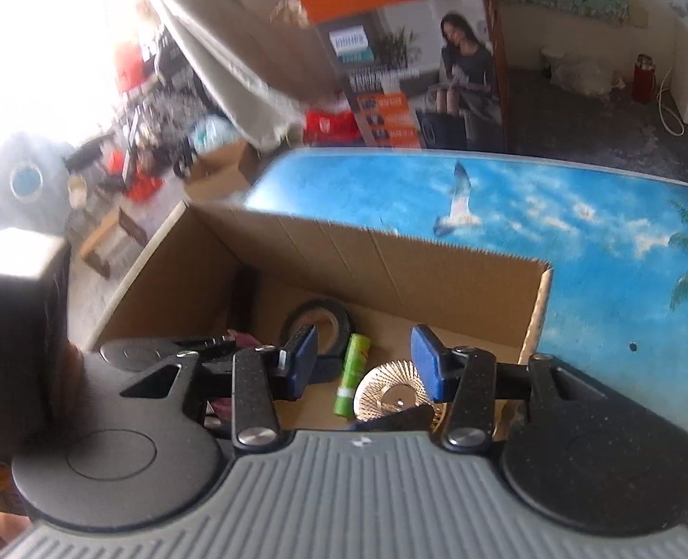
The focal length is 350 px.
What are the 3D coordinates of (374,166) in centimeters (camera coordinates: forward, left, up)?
(43.2, -3.8, 14.1)

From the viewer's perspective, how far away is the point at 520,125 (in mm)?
1041

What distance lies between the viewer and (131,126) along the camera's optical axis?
1467 mm

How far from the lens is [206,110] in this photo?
156.3 cm

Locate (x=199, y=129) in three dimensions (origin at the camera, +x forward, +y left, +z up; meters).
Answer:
(1.570, 0.737, 0.735)

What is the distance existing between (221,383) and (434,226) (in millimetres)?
296

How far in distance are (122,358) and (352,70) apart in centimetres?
96.1

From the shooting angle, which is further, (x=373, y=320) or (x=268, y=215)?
(x=373, y=320)

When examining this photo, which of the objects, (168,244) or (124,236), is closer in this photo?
(168,244)

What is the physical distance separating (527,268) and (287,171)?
16.10 inches

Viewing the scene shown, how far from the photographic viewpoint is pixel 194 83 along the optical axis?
4.712ft

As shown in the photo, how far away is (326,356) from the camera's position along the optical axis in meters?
0.292

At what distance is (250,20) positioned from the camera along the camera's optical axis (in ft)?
3.172

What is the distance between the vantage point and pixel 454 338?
0.273 meters

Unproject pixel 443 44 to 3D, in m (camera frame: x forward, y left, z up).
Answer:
(0.708, -0.241, 0.572)

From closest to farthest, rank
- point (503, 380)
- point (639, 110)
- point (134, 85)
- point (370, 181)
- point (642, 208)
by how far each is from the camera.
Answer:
point (503, 380) < point (642, 208) < point (370, 181) < point (639, 110) < point (134, 85)

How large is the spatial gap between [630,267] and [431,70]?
2.519 ft

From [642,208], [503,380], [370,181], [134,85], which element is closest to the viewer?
[503,380]

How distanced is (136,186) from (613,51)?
8.009 ft

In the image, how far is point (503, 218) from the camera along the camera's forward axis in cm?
32.0

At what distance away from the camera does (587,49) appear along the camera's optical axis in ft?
3.099

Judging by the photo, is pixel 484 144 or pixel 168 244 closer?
pixel 168 244

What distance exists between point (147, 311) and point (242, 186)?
1176mm
